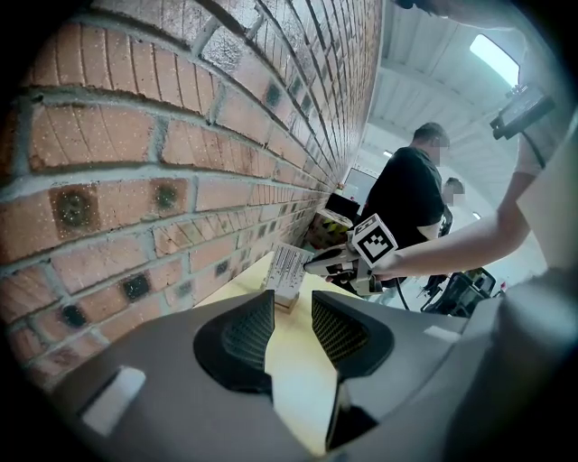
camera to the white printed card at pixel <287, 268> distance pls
32.0 cm, roughly.

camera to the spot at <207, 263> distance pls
24.3 cm, roughly.

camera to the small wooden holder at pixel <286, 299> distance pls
33.1 cm, roughly.

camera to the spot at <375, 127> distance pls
226.1 cm, roughly.

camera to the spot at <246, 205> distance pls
27.6 cm, roughly.

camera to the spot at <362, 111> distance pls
105.1 cm, roughly.

